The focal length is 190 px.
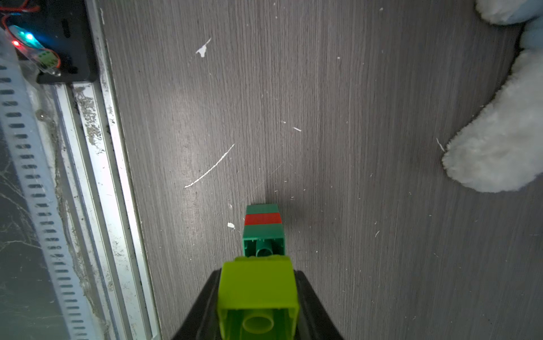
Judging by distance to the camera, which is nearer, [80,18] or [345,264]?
[80,18]

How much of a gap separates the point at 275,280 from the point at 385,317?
1.010 feet

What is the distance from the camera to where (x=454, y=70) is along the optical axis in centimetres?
20.8

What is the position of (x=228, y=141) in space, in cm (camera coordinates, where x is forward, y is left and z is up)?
(22.2, 3.9, 3.2)

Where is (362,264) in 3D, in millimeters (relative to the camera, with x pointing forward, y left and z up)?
(260, -138, -118)

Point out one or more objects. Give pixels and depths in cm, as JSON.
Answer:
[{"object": "lime brick", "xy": [256, 294], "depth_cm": 7.8}]

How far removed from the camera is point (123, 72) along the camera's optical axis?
20.5 cm

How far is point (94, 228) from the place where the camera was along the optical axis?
0.794 feet

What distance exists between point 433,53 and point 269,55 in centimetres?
17.7

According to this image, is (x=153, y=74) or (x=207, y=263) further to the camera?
(x=207, y=263)

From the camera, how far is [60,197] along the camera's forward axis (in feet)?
0.747

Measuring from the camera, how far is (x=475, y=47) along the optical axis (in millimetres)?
203

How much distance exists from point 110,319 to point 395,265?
408 millimetres

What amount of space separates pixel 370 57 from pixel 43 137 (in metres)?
0.371

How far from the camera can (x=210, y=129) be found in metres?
0.218

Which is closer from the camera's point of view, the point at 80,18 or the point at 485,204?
the point at 80,18

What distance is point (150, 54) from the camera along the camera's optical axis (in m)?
0.201

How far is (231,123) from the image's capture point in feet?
0.713
